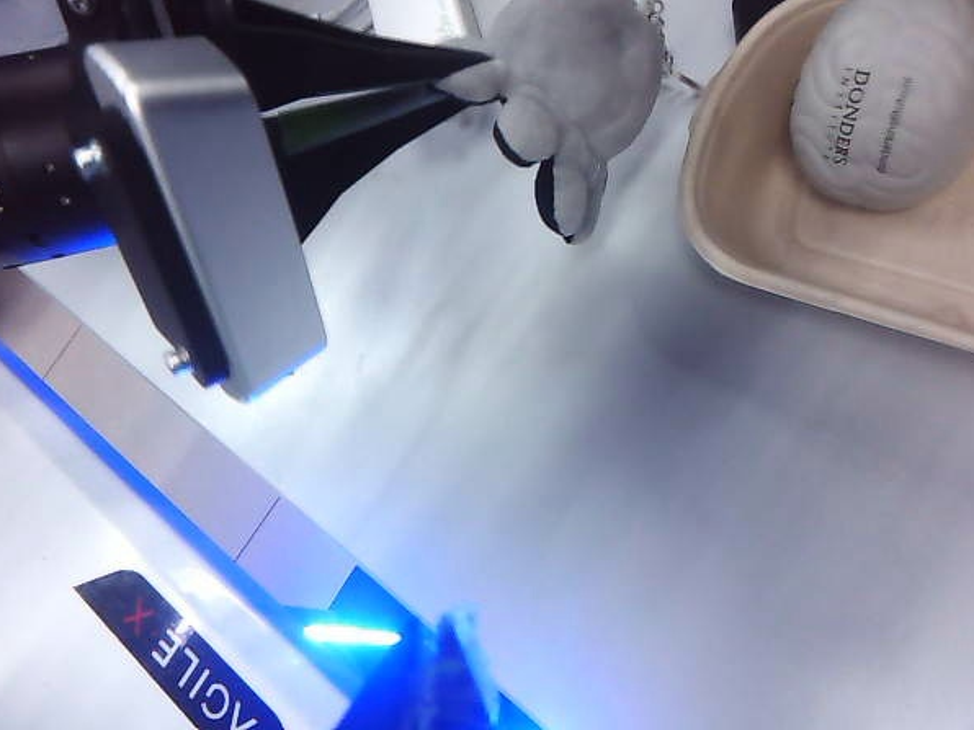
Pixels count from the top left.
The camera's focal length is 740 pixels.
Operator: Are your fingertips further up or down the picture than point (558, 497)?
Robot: Down.
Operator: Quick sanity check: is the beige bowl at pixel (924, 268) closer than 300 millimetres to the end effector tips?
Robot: Yes.
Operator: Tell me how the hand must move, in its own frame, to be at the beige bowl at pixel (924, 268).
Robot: Right 156 millimetres, then down 35 millimetres, then forward 177 millimetres.
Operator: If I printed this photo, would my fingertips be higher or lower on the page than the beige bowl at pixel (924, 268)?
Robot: Lower.
